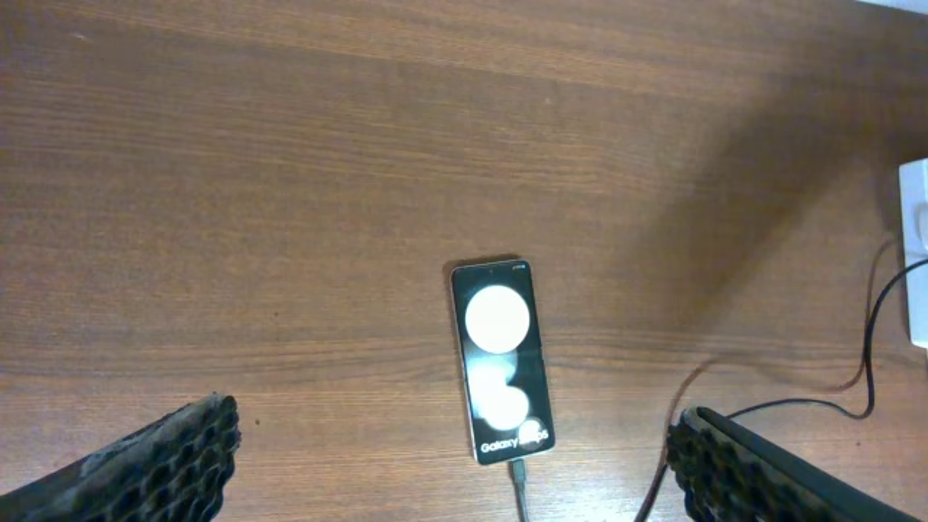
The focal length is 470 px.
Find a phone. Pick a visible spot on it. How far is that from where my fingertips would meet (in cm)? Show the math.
Where the fingertips would meet: pixel (459, 428), depth ≈ 9.5 cm
Phone: pixel (490, 284), depth ≈ 40.2 cm
Ahead = object depth - fingertip depth = 40.2 - 9.5 = 30.7 cm
Right of the fingertips ≈ 2.3 cm
Down from the fingertips ≈ -1.4 cm
Straight-line distance = √(ahead² + right² + down²) = √(30.7² + 2.3² + (-1.4)²) = 30.8 cm
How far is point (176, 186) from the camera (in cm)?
35.8
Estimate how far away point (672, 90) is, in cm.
47.3
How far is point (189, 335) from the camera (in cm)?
35.0
